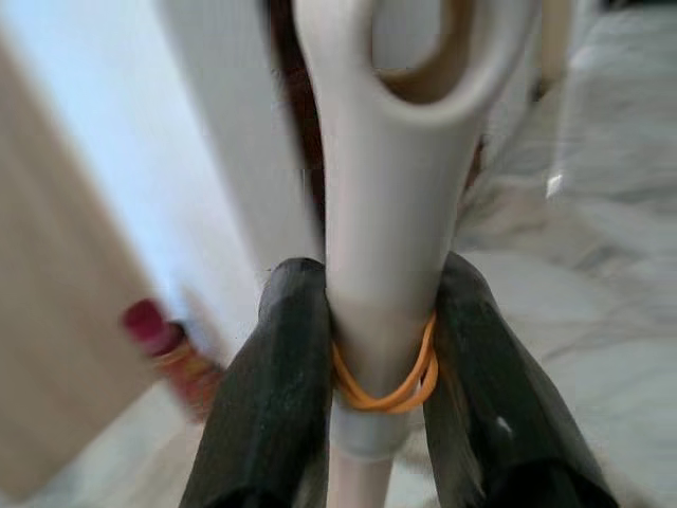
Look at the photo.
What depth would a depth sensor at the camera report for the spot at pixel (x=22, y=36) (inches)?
29.9

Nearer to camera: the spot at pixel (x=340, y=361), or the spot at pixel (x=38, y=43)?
spot at pixel (x=340, y=361)

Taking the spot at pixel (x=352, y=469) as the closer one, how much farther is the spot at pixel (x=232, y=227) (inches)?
22.7

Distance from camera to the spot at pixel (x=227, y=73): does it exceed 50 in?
No

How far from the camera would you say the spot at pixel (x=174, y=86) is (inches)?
21.5

